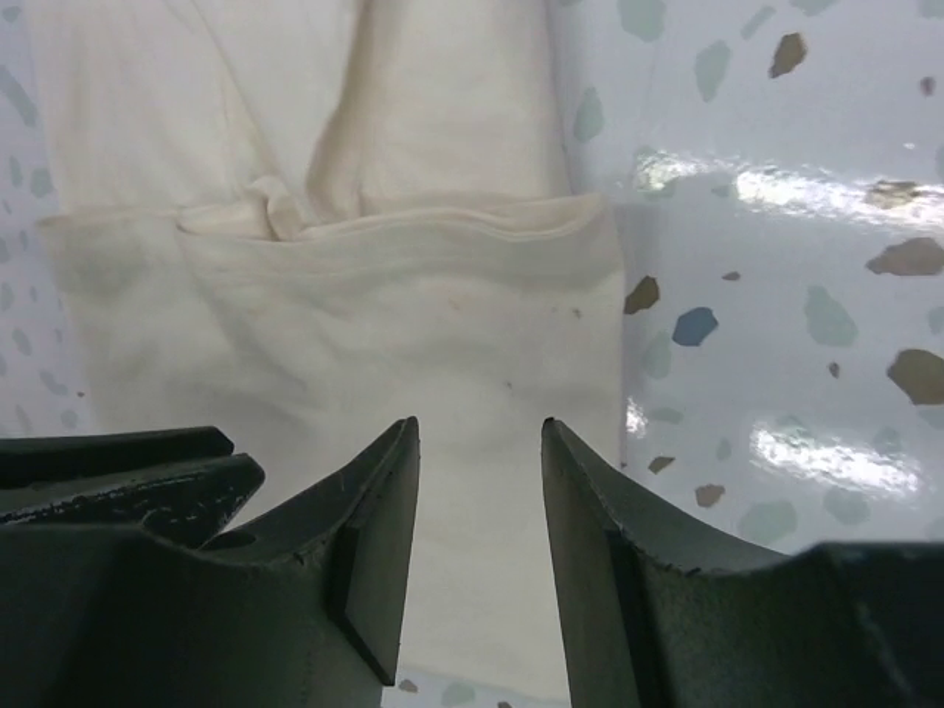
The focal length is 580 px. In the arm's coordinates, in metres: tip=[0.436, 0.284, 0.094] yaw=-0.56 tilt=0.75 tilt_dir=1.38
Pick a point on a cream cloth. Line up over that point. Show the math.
Cream cloth: pixel (322, 239)
Where the gripper would land: (545, 374)
Error right in the picture ~ -0.081 m
Error up in the picture ~ 0.051 m
Picture right, in the arm's axes = (cos(yaw), sin(yaw)) = (cos(-0.56), sin(-0.56)) = (0.847, -0.531)
Picture up, in the arm's axes = (-sin(yaw), cos(yaw)) = (0.531, 0.847)
Move = error right * picture right + error up * picture up = -0.081 * (0.847, -0.531) + 0.051 * (0.531, 0.847) = (-0.042, 0.086) m
Goal = tip + move = (0.436, 0.284) + (-0.042, 0.086) = (0.394, 0.370) m
Length of the move = sqrt((-0.042)**2 + 0.086**2) = 0.096 m
Lined up before the move (within 0.02 m)? 0.096 >= 0.02, so no
